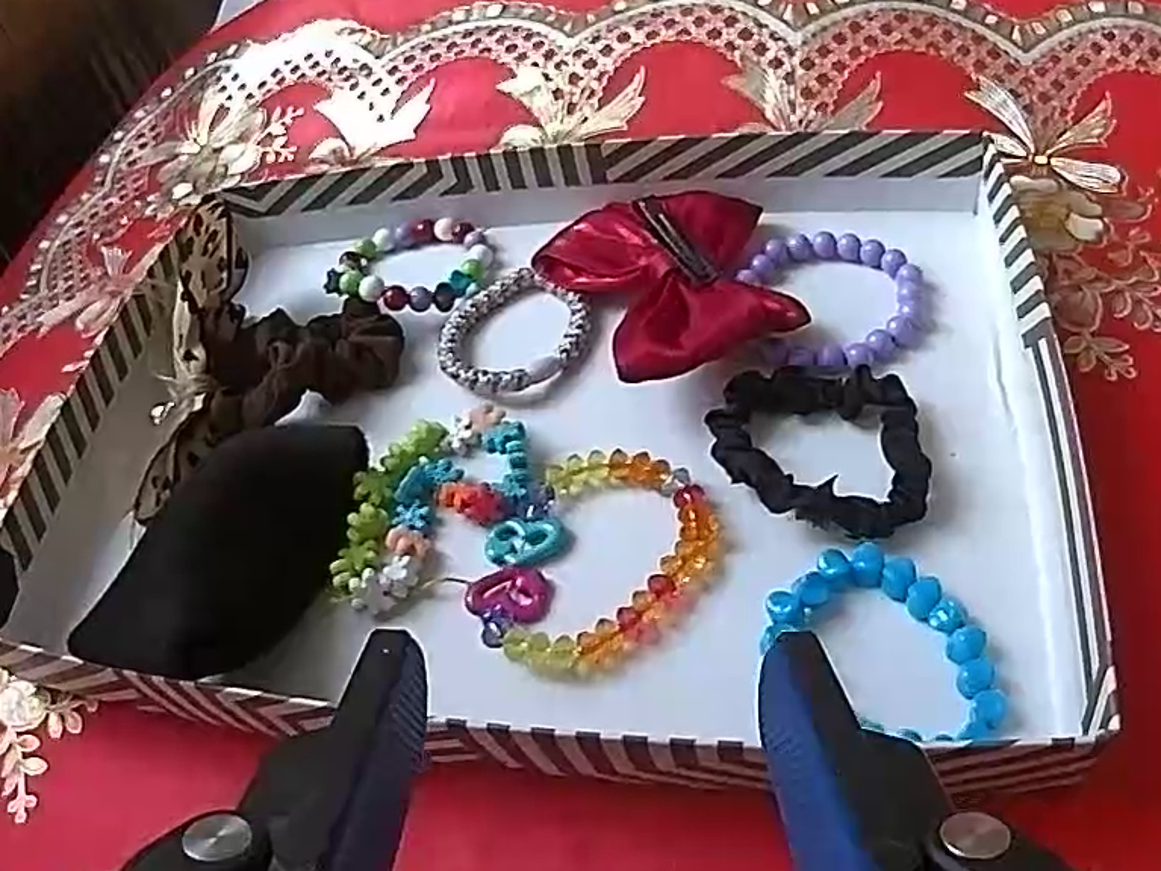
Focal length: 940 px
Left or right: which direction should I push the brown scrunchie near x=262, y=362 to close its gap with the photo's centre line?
Right.
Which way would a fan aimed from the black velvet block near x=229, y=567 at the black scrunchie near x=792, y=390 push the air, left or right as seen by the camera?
Right.
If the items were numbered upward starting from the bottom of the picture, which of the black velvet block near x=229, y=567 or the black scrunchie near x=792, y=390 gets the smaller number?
The black velvet block.
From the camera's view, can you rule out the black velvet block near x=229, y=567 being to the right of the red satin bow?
Yes.
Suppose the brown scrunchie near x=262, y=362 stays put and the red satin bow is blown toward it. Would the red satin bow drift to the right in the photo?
No.
